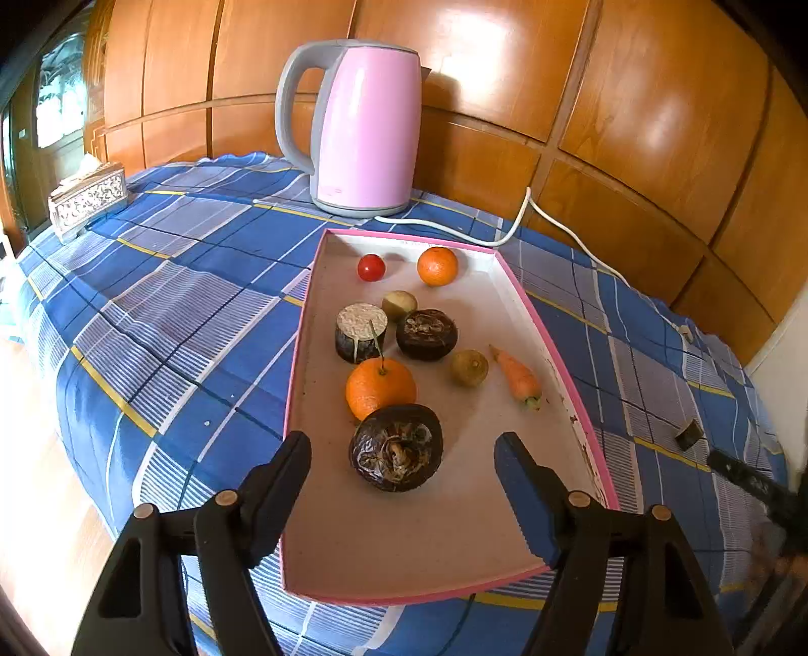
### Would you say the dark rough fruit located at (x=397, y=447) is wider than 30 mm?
yes

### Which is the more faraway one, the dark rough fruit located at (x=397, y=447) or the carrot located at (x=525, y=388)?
the carrot

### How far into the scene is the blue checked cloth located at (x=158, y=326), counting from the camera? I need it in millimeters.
203 mm

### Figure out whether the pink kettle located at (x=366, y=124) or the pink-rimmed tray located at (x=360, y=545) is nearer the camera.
the pink-rimmed tray

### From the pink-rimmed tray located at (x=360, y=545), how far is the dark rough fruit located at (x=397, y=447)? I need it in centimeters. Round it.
6 cm

